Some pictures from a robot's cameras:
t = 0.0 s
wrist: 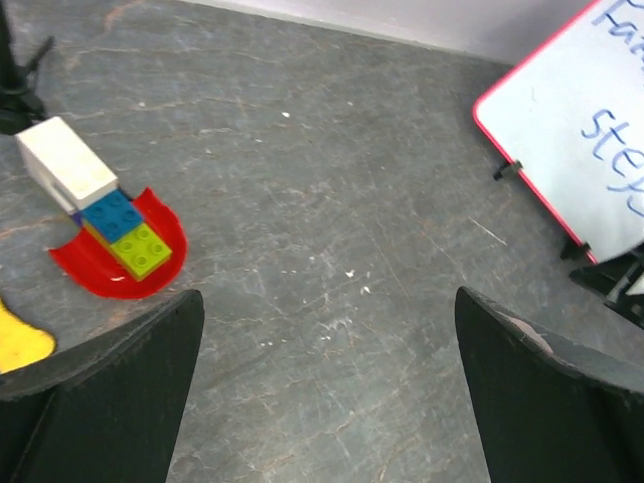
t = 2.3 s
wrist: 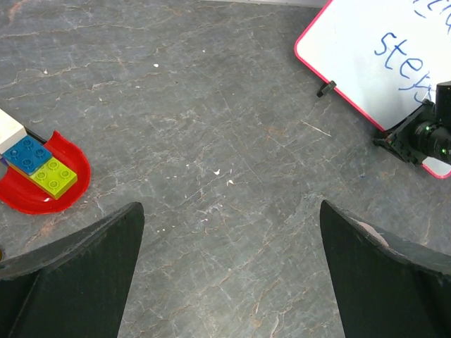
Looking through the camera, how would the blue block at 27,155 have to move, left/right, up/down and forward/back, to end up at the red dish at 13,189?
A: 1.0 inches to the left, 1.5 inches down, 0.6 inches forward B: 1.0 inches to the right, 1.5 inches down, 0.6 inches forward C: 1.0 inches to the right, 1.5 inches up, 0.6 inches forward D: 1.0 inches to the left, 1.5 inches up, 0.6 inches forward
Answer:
A: 1.0 inches to the left, 1.5 inches down, 0.6 inches forward
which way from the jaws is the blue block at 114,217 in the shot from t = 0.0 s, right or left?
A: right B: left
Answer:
B: left
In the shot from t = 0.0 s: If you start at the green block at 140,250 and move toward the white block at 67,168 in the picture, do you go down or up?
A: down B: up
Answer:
B: up
